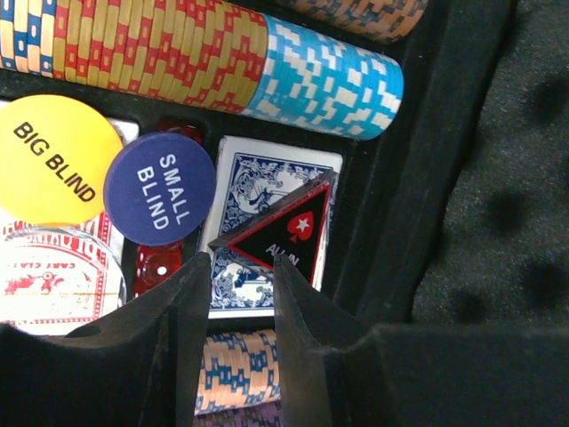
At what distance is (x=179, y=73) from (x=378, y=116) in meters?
0.09

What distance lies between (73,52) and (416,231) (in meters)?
0.16

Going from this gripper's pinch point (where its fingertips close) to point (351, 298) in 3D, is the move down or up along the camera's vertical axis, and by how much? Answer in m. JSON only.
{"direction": "down", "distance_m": 0.026}

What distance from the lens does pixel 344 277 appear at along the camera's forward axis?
20.6 cm

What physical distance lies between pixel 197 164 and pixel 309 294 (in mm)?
83

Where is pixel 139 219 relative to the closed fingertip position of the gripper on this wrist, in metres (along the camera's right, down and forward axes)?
(-0.041, -0.016, 0.002)

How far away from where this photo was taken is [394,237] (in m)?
0.19

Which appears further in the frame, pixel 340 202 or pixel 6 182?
pixel 340 202

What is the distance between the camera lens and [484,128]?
0.18 m

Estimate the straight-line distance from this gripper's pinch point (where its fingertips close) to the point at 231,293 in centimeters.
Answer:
4.9

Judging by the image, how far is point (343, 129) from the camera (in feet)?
0.57

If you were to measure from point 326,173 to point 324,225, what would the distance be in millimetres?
26

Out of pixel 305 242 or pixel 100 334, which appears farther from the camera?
pixel 305 242

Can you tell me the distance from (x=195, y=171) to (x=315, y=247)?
7.4 cm

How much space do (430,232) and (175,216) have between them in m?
0.12

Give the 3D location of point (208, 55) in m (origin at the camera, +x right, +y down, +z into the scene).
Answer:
(-0.026, -0.054, 0.129)

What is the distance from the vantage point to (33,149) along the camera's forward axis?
125 millimetres

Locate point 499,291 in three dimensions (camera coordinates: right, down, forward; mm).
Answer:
(98, 36, 184)

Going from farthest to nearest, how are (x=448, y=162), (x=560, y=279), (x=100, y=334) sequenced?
(x=448, y=162) → (x=560, y=279) → (x=100, y=334)

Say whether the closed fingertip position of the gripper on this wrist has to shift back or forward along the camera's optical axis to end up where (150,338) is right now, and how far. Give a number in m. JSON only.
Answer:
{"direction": "back", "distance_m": 0.081}

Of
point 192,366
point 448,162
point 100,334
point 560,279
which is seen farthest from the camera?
point 448,162

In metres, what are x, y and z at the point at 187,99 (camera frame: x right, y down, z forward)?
(-0.036, -0.042, 0.140)

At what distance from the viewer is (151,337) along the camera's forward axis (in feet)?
0.22

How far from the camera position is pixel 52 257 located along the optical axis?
0.461 ft

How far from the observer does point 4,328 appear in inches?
1.27

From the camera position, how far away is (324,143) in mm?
190

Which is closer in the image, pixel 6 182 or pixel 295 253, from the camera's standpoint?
pixel 6 182
